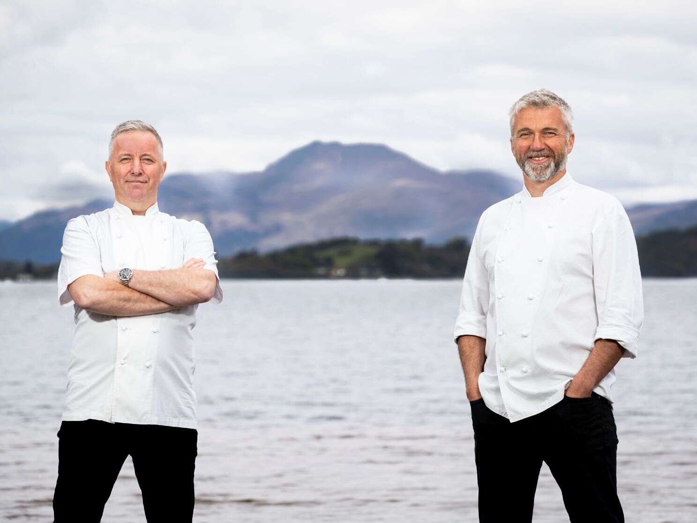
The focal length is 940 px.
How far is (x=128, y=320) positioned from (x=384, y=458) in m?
7.69

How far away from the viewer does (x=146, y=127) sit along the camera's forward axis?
4058 mm

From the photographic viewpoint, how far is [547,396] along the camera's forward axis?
11.9 feet

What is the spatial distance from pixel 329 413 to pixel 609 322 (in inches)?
598

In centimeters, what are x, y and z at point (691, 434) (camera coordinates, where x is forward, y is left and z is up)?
(1444, -524, -265)

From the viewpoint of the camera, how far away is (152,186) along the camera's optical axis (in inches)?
160

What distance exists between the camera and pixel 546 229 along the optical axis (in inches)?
146

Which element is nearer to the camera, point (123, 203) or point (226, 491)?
point (123, 203)

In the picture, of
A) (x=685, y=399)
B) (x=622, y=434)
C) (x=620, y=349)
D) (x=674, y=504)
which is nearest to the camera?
(x=620, y=349)

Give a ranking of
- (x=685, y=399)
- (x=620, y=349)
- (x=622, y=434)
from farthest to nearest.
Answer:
1. (x=685, y=399)
2. (x=622, y=434)
3. (x=620, y=349)

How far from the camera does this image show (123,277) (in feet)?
12.7

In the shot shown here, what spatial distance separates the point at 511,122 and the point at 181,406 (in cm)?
179

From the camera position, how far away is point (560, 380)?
3612 mm

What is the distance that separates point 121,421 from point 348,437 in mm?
10550

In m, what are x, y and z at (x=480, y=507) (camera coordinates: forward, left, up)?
(3.96, -0.55, -1.03)

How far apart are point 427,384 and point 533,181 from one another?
21702mm

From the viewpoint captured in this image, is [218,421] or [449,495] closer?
[449,495]

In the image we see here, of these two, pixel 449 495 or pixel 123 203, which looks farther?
pixel 449 495

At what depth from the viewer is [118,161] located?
4019mm

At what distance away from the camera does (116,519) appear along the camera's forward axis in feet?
25.5

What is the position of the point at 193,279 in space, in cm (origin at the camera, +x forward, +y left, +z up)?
(393, 64, -7)

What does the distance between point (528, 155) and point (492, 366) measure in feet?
2.85

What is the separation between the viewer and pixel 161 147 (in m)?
4.11
